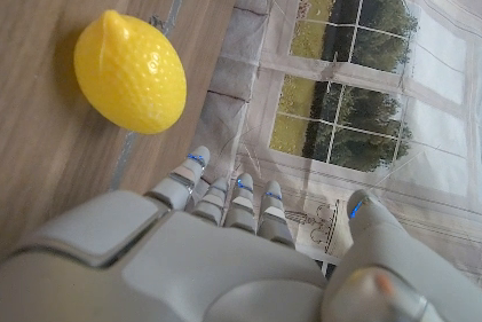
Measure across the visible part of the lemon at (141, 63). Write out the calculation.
Real span: about 5.5 cm
Edge pixels: (95, 109), (167, 38)
Span in pixels = sqrt((167 - 95)^2 + (109 - 38)^2) = 101 px
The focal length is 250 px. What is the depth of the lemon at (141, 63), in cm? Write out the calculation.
Depth = focal length * real span / span in pixels = 250 * 5.5 / 101 = 13.6 cm
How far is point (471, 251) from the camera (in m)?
0.495
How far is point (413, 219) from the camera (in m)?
0.502
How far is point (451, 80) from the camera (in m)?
0.550
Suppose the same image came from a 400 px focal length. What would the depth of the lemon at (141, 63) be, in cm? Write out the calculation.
Depth = focal length * real span / span in pixels = 400 * 5.5 / 101 = 21.8 cm
